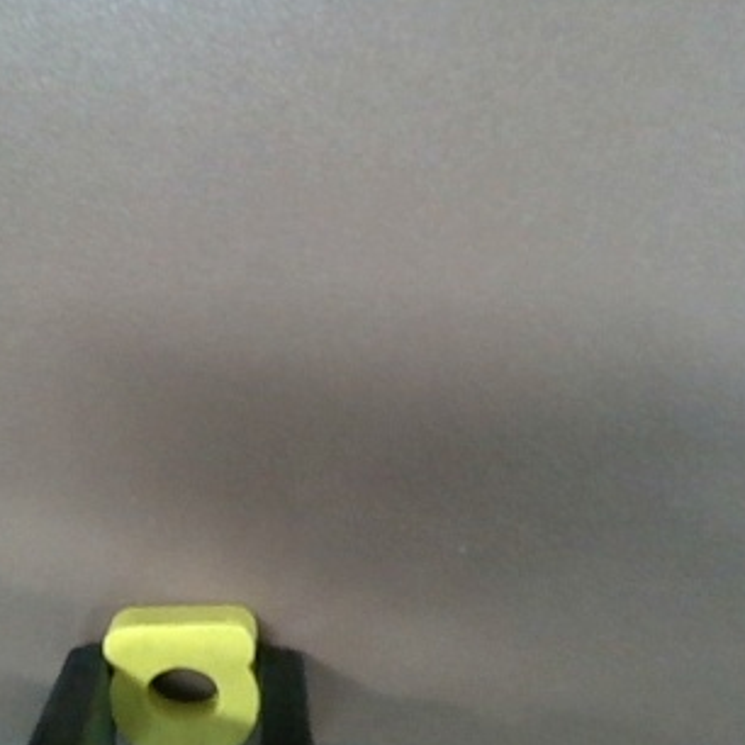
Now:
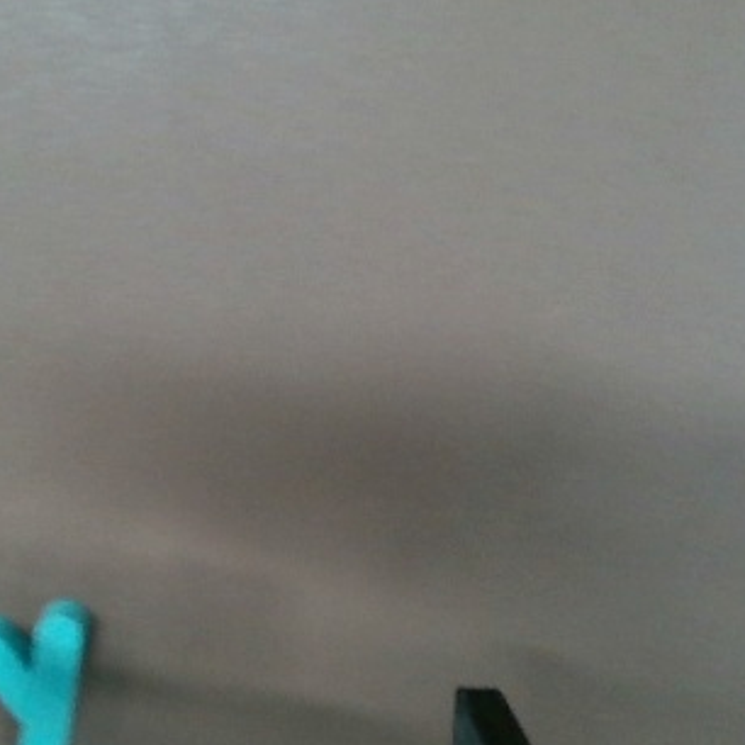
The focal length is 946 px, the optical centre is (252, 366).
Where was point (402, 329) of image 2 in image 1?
[191, 26]
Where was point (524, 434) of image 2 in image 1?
[352, 169]
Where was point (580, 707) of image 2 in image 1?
[430, 536]
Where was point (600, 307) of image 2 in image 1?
out of view
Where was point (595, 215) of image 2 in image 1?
out of view
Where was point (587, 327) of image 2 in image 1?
[434, 22]
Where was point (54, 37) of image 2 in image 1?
out of view
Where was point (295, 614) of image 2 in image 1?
[66, 407]
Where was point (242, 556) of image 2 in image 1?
out of view
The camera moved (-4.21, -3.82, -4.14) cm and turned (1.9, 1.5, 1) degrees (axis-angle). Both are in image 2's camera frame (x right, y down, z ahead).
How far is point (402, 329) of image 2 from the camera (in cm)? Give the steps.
In image 1: (191, 26)
Lens distortion: small
Without the rotation = (191, 26) rotated by (-1.9, -1.5, -1) degrees = (161, 62)
Shift in y = 62 - 329 = -267 px
Pixels from centre = 62 - 366 = -304 px
Depth = (focal length × move down - pixels from centre × move ahead) / shift = (946 × (-3.82) - (-304) × (-4.14)) / (-267) = (-3613.72 - 1258.56) / (-267) = -4872.28 / (-267) = 18.2 cm
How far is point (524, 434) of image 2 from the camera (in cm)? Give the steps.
In image 1: (352, 169)
Lens distortion: small
Without the rotation = (352, 169) rotated by (-1.9, -1.5, -1) degrees = (323, 200)
Shift in y = 200 - 434 = -234 px
Pixels from centre = 200 - 366 = -166 px
Depth = (focal length × move down - pixels from centre × move ahead) / shift = (946 × (-3.82) - (-166) × (-4.14)) / (-234) = (-3613.72 - 687.24) / (-234) = -4300.96 / (-234) = 18.4 cm
